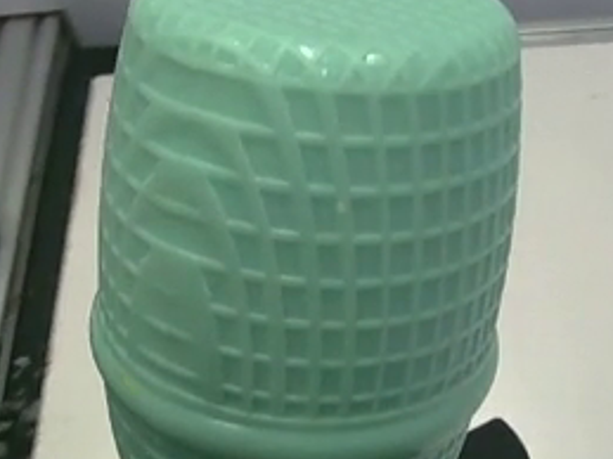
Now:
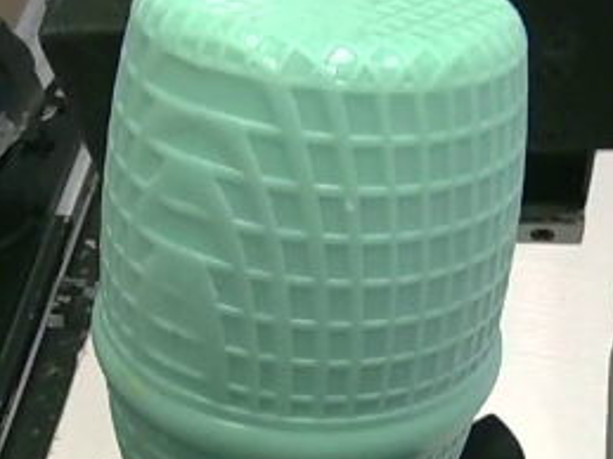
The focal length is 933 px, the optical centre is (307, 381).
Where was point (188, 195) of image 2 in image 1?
moved
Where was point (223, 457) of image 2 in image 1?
moved
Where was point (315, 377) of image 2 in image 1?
moved
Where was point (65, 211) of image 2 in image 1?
out of view
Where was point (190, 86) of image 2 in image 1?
moved
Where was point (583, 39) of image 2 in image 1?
moved
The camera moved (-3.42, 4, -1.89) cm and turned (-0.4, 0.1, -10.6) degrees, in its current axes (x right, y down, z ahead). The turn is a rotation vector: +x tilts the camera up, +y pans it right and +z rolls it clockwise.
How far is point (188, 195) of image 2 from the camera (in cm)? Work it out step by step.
Same point in image 1: it moved, so can't triangulate
Depth ≈ 7.9 cm
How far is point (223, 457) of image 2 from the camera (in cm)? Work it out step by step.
Same point in image 1: it moved, so can't triangulate
Depth ≈ 9.0 cm
